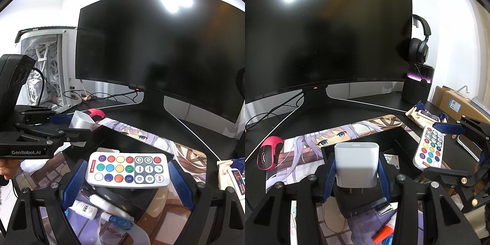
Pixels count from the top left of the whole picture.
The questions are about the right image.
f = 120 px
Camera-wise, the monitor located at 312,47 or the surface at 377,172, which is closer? The surface at 377,172.
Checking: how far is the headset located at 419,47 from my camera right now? 26.7 centimetres.
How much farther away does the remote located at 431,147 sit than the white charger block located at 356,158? 3.7 centimetres.
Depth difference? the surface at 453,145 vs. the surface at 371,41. 6.6 centimetres.
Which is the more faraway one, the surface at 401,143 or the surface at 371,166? The surface at 401,143.
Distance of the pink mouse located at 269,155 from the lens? 18.7 centimetres.
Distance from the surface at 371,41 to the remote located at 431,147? 28.1 centimetres.
